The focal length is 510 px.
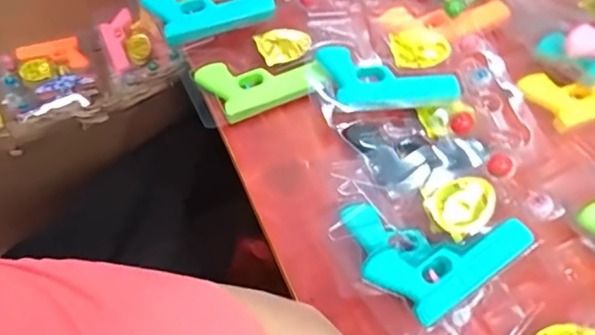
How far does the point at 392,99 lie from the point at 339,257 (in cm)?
14.5

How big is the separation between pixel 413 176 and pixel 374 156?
0.034 meters

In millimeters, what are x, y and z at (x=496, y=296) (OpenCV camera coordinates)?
(149, 98, 399)

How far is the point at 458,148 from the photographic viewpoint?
406mm

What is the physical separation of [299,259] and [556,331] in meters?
0.190

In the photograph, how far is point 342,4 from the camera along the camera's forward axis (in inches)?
19.81

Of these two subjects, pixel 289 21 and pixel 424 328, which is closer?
pixel 424 328

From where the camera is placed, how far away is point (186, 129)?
635 mm

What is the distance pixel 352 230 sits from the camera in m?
0.397

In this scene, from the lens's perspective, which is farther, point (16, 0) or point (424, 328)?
point (16, 0)

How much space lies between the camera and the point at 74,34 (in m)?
0.953

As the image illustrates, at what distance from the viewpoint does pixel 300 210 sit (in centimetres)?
43.4

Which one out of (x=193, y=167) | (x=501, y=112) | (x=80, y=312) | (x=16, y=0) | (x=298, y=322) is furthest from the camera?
(x=16, y=0)

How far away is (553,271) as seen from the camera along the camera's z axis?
0.405m

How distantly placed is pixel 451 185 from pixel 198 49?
0.269 meters

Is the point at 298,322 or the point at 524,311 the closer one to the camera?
the point at 298,322

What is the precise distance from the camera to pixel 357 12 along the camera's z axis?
0.512m

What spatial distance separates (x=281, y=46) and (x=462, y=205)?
0.221m

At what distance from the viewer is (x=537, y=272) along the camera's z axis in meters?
0.405

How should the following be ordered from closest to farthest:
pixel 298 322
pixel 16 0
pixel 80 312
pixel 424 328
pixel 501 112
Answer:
pixel 80 312 → pixel 298 322 → pixel 424 328 → pixel 501 112 → pixel 16 0

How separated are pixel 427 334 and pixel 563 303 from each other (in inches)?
4.12

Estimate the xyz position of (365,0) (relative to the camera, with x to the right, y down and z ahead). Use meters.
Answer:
(0.064, -0.161, 0.507)

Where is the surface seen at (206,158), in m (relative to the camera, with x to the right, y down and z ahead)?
(-0.106, -0.010, 0.578)
